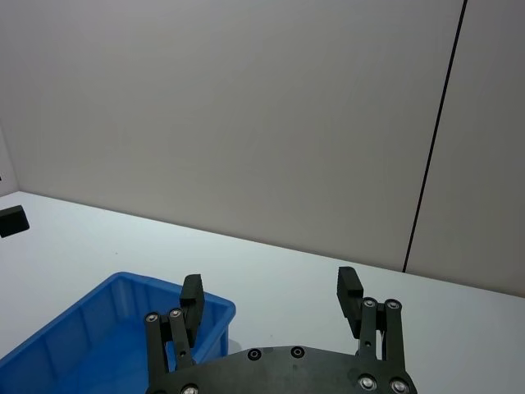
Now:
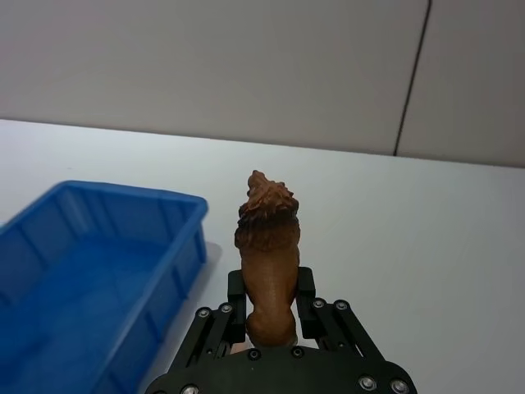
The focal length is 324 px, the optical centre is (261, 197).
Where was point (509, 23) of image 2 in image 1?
[494, 176]
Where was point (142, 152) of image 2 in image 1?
[180, 245]
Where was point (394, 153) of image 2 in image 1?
[404, 270]
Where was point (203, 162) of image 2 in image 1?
[232, 260]
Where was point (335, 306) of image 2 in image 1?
on the gripper
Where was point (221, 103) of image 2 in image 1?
[253, 210]
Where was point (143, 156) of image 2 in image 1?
[181, 249]
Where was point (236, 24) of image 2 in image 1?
[272, 152]
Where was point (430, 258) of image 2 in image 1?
[431, 380]
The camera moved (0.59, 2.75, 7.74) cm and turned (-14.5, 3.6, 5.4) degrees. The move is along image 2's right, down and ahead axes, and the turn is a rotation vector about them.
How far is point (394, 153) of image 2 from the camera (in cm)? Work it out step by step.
Same point in image 1: (404, 270)
Lens distortion: small
Without the rotation = (404, 270) rotated by (14.5, -3.6, -5.4) degrees = (380, 174)
Disparity in y = 174 - 153 = 21 px
Pixels from centre = 174 - 197 = -23 px
Depth = (focal length * move down - pixels from centre * move ahead) / disparity = (324 * 2.75 - (-23) * 7.74) / 21 = (891 - (-178.02)) / 21 = 1069.02 / 21 = 50.9 cm
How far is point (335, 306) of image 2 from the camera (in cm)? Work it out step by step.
Same point in image 1: it moves with the camera, so can't triangulate
Depth by eye ≈ 14.5 cm
